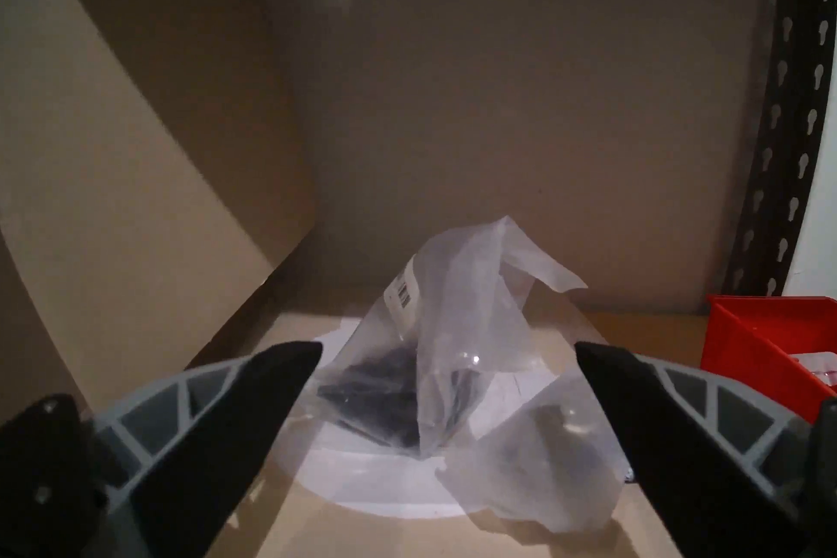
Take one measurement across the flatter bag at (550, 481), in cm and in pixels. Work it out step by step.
True size ~ 4.6 cm
Endpoints: (507, 418), (587, 533)
Size in pixels = sqrt((587 - 507)**2 + (533 - 418)**2) = 140 px
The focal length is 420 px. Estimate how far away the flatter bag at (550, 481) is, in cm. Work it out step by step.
Depth = focal length * true size / size in pixels = 420 * 4.6 / 140 = 13.8 cm
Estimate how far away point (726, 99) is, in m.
0.337
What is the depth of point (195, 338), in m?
0.135
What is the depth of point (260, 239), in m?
0.203
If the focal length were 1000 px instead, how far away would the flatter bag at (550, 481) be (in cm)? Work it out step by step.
Depth = focal length * true size / size in pixels = 1000 * 4.6 / 140 = 32.9 cm
